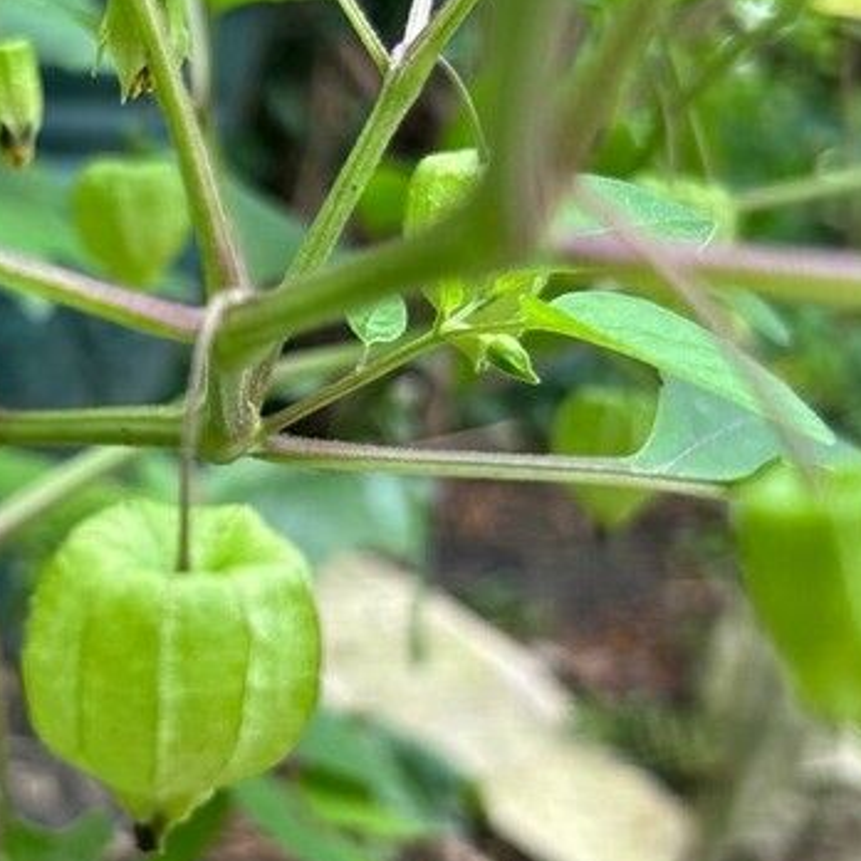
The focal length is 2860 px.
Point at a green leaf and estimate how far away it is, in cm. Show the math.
Pixel: (674, 352)
Opposite edges: (530, 300), (832, 434)
Span in pixels = sqrt((832 - 530)^2 + (434 - 300)^2) = 330 px
Real span: about 3.5 cm
Depth = focal length * real span / span in pixels = 2860 * 3.5 / 330 = 30.3 cm
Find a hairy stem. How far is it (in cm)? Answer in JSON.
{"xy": [147, 30], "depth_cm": 30.0}
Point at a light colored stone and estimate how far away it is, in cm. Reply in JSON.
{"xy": [501, 733], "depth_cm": 78.1}
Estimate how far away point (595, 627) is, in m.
0.970
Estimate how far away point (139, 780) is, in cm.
32.3
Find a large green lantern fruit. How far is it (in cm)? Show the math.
Pixel: (171, 654)
Opposite edges: (127, 810), (216, 505)
Span in pixels = sqrt((216 - 127)^2 + (810 - 505)^2) = 318 px
Real span: about 3.6 cm
Depth = focal length * real span / span in pixels = 2860 * 3.6 / 318 = 32.4 cm
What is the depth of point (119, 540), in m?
0.331
